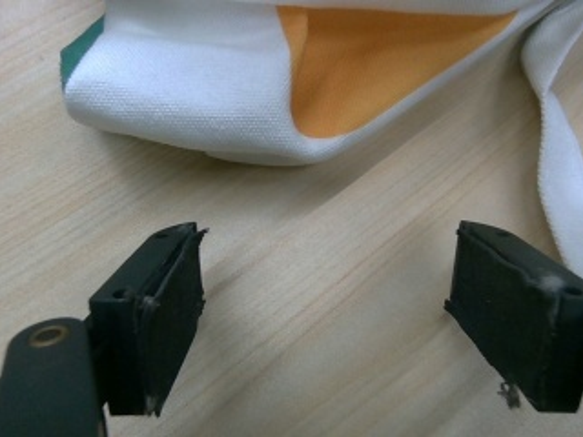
Find which of the surface at x=252, y=88 and the surface at x=562, y=35 lies farther from the camera. the surface at x=562, y=35
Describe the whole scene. Two black gripper fingers reach in from the lower left and right, with nothing held between them. Beyond them, a folded piece of white fabric with orange and green areas lies on a light wood-grain surface. A white strap runs down the right side.
Depth of the white bag strap at x=576, y=208 from the viewer? A rough figure will do. 12 cm
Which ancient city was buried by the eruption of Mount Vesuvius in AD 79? Pompeii
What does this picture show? A black two-fingered gripper is open above a pale wood-grain surface, with a white fabric item bearing orange and green patches lying ahead of it.
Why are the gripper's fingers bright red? They aren't red; they're black.
